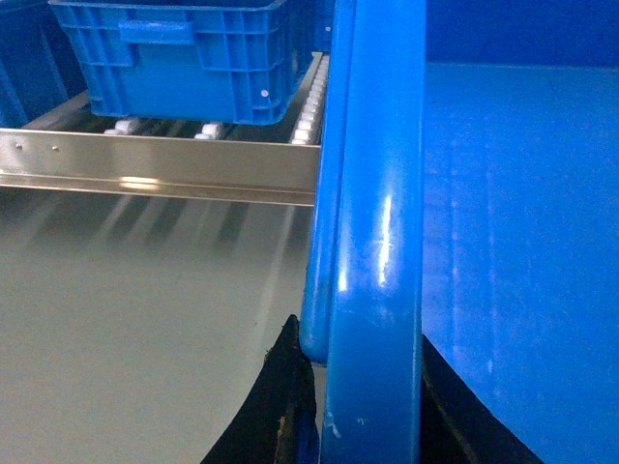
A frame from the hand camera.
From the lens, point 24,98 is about 57.8 cm away.
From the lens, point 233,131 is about 65.4 cm away.
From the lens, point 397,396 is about 6.2 cm away.
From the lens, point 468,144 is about 25.8 cm away.
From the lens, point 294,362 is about 8.0 cm away.
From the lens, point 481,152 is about 25.5 cm away.
